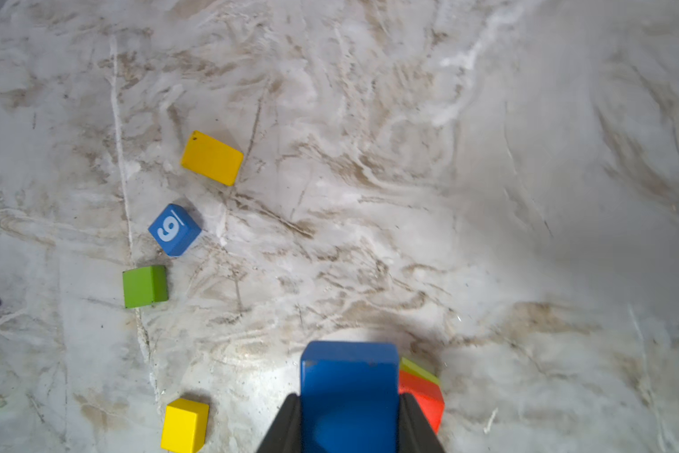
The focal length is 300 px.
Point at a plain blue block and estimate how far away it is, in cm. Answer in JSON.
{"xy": [349, 373], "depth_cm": 8.6}
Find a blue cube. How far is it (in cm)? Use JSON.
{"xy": [174, 230], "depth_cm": 25.0}
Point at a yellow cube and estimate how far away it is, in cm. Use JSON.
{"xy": [209, 157], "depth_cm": 24.7}
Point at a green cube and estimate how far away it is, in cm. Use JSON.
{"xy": [144, 282], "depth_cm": 25.0}
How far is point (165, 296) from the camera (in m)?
0.260
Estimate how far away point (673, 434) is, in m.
0.190
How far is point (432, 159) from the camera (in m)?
0.234
